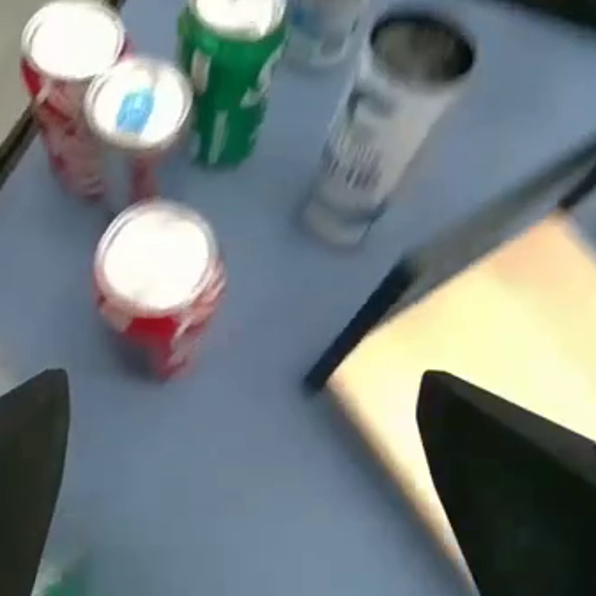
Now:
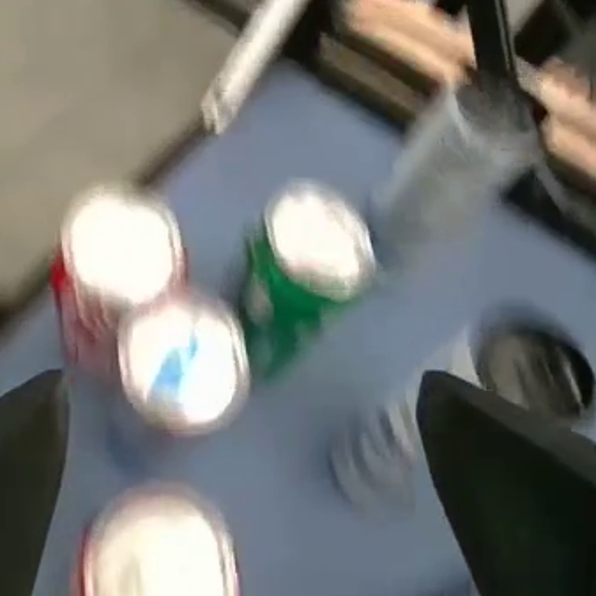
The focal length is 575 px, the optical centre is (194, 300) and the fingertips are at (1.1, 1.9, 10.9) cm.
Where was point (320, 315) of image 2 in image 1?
[258, 76]
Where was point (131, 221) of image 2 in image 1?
[78, 17]
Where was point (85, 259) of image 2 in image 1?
[45, 53]
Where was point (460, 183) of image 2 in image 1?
out of view
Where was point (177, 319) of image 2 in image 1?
[127, 69]
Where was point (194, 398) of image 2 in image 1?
[153, 124]
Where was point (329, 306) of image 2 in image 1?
[258, 58]
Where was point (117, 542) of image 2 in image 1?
[115, 242]
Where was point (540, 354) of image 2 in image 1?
[417, 35]
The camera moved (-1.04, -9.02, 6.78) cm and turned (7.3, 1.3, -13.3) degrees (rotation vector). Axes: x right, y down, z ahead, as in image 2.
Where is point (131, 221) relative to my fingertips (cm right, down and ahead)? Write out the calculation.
Match in image 1: (78, 17)
Lens distortion: small
Without the rotation = (78, 17) rotated by (-7.3, -1.3, 13.3) degrees = (128, 83)
Disparity in y = 83 − 221 = -138 px
Pixels from centre = 83 − 300 = -217 px
Depth = (focal length × move down − pixels from centre × move ahead) ÷ disparity = (575 × (-9.02) − (-217) × 6.78) ÷ (-138) = (-5186.5 − (-1471.26)) ÷ (-138) = -3715.24 ÷ (-138) = 26.9 cm
Right of the camera = (x − centre x) × depth ÷ focal length = (131 − 194) × 26.9 ÷ 575 = -2.9 cm
Down from the camera = (y − centre y) × depth ÷ focal length = (221 − 300) × 26.9 ÷ 575 = -3.7 cm
Offset = (right, down, depth) − fingertips = (-2.9, -3.7, 26.9) − (1.1, 1.9, 10.9) = (-4.0, -5.6, 16.0) cm
Between the fingers? no
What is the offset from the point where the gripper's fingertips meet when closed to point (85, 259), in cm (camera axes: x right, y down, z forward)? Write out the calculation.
Match in image 1: (45, 53)
Lens distortion: small
Without the rotation = (45, 53) rotated by (-7.3, -1.3, 13.3) degrees = (89, 107)
Disparity in y = 107 − 259 = -152 px
Pixels from centre = 107 − 300 = -193 px
Depth = (focal length × move down − pixels from centre × move ahead) ÷ disparity = (575 × (-9.02) − (-193) × 6.78) ÷ (-152) = (-5186.5 − (-1308.54)) ÷ (-152) = -3877.96 ÷ (-152) = 25.5 cm
Right of the camera = (x − centre x) × depth ÷ focal length = (85 − 194) × 25.5 ÷ 575 = -4.8 cm
Down from the camera = (y − centre y) × depth ÷ focal length = (259 − 300) × 25.5 ÷ 575 = -1.8 cm
Offset = (right, down, depth) − fingertips = (-4.8, -1.8, 25.5) − (1.1, 1.9, 10.9) = (-5.9, -3.7, 14.6) cm
Between the fingers? no
